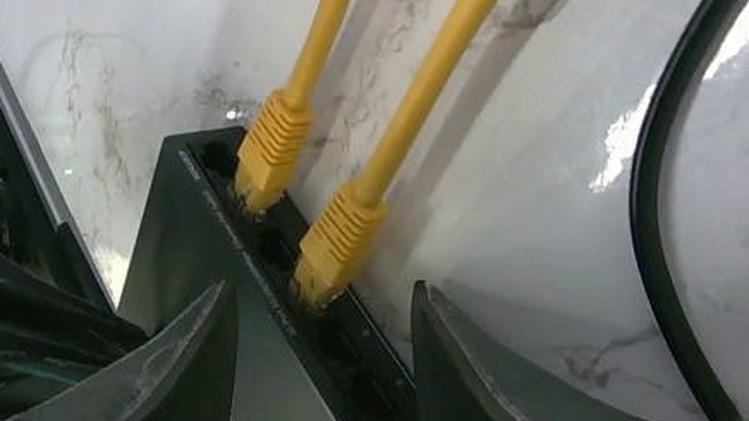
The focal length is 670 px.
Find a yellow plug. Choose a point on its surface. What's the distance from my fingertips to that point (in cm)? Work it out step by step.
Where the fingertips would meet: pixel (323, 302), depth ≈ 14.9 cm
Yellow plug: pixel (337, 248), depth ≈ 15.0 cm
Forward = object depth - fingertip depth = 15.0 - 14.9 = 0.1 cm
Right of the fingertips ≈ 0.3 cm
Down from the fingertips ≈ -1.2 cm
Distance = √(forward² + right² + down²) = √(0.1² + 0.3² + (-1.2)²) = 1.2 cm
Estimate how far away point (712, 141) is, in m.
0.100
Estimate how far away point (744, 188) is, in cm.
9.8
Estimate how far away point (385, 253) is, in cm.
16.1
